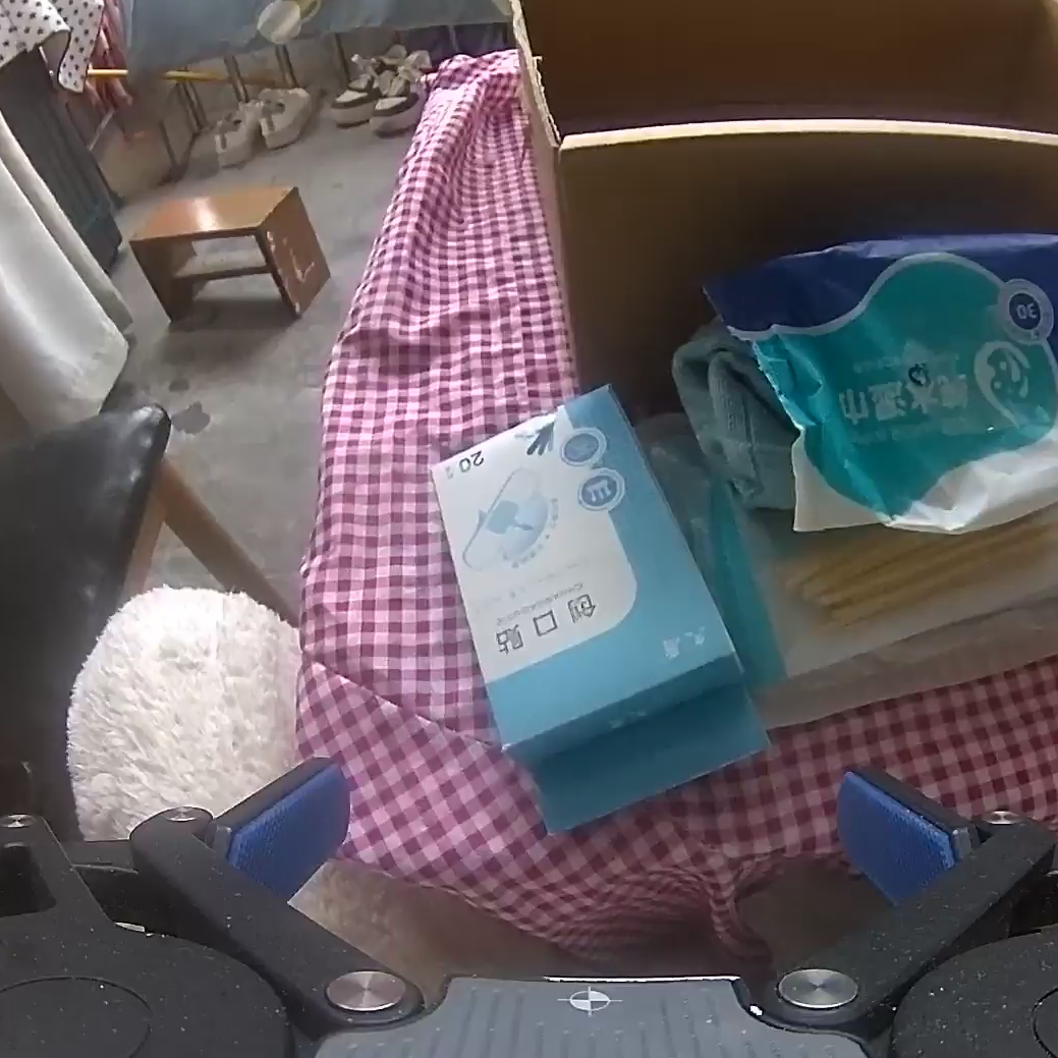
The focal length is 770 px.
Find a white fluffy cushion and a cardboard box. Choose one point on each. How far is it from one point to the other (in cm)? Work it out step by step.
White fluffy cushion: pixel (185, 689), depth ≈ 26.0 cm
Cardboard box: pixel (610, 666), depth ≈ 20.0 cm
Offset across the image ≈ 16.0 cm
Depth offset = 26.0 - 20.0 = 6.0 cm
Straight-line distance = √(offset across the image² + depth offset²) = √(16.0² + 6.0²) = 17.1 cm
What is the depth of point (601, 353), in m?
0.256
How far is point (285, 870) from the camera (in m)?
0.105
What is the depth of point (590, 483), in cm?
22.7
